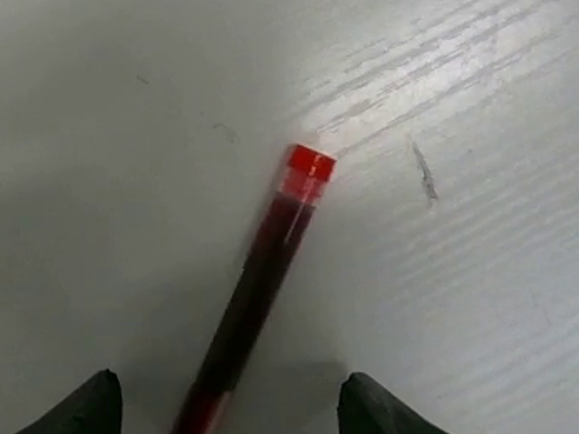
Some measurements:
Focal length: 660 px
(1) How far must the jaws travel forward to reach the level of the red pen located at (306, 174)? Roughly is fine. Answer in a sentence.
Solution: Measured along the approach axis, the fingertips are short of the red pen located at (306, 174) by 3 cm.
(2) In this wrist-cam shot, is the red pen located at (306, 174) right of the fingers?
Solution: Yes.
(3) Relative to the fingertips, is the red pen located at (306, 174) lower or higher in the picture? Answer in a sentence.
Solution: The red pen located at (306, 174) is higher in the picture.
